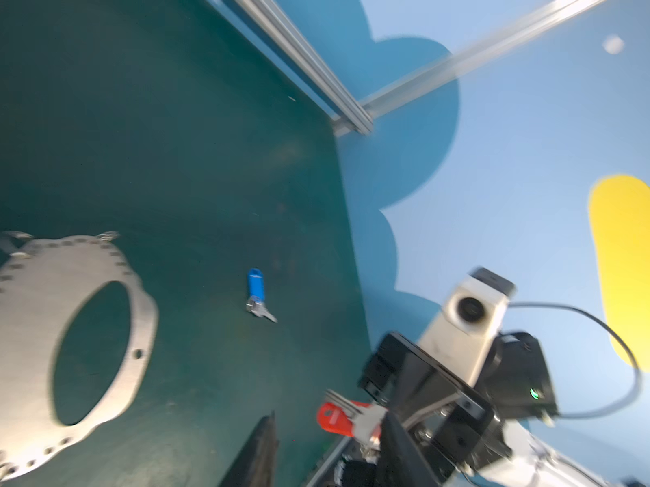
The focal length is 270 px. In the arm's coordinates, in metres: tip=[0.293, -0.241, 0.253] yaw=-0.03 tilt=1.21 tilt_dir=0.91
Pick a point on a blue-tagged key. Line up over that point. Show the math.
Blue-tagged key: pixel (256, 307)
Where the gripper would land: (62, 409)
Error right in the picture ≈ 0.184 m
Error up in the picture ≈ 0.116 m
Picture right, in the arm's axes = (cos(yaw), sin(yaw)) = (cos(-0.03), sin(-0.03)) = (1.000, -0.030)
Picture up, in the arm's axes = (-sin(yaw), cos(yaw)) = (0.030, 1.000)
Move = error right · picture right + error up · picture up = 0.184 · (1.000, -0.030) + 0.116 · (0.030, 1.000) = (0.187, 0.110) m
Target = tip + move = (0.293, -0.241) + (0.187, 0.110) = (0.480, -0.131) m
Distance to move = √(0.187² + 0.110²) = 0.217 m
Lined up already (within 0.02 m)? 0.217 ≥ 0.02, so no
